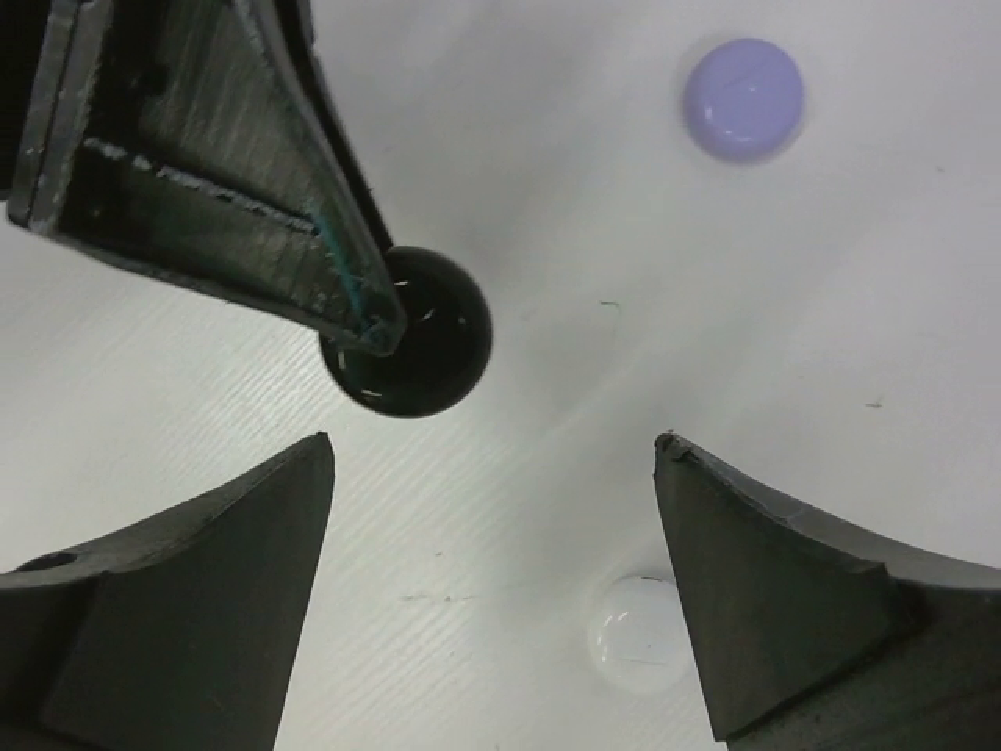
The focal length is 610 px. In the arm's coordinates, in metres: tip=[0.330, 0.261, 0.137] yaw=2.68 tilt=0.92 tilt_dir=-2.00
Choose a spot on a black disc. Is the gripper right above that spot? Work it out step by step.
Black disc: pixel (435, 366)
Where the gripper would land: (506, 424)
Error right in the picture ≈ -0.017 m
Error up in the picture ≈ 0.021 m
Picture right, in the arm's axes = (cos(yaw), sin(yaw)) = (cos(2.68), sin(2.68)) = (-0.895, 0.445)
Picture up, in the arm's axes = (-sin(yaw), cos(yaw)) = (-0.445, -0.895)
Move = error right · picture right + error up · picture up = -0.017 · (-0.895, 0.445) + 0.021 · (-0.445, -0.895) = (0.006, -0.026) m
Target = tip + move = (0.330, 0.261) + (0.006, -0.026) = (0.336, 0.235) m
Length of the move = √(0.006² + (-0.026)²) = 0.027 m
Lined up (within 0.02 m)? 0.027 ≥ 0.02, so no
